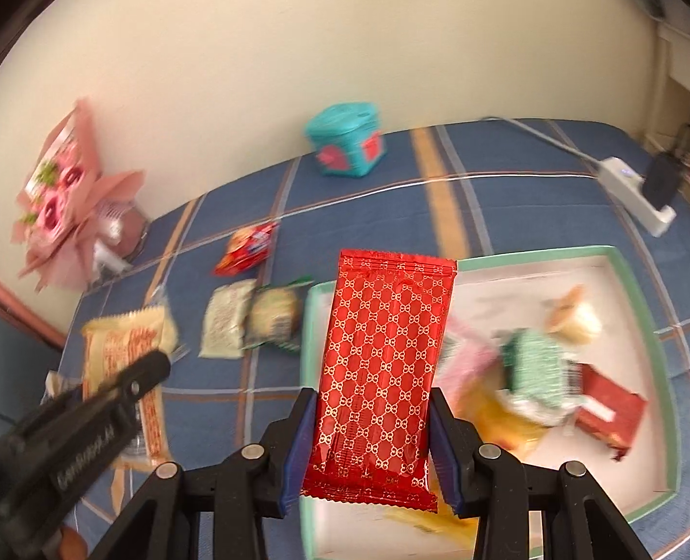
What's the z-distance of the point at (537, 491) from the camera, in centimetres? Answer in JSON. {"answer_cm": 5.1}
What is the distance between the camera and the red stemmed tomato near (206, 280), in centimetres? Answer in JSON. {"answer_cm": null}
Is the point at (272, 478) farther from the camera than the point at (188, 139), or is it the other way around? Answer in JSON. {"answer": "point at (188, 139)"}
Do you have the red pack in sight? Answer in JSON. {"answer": true}
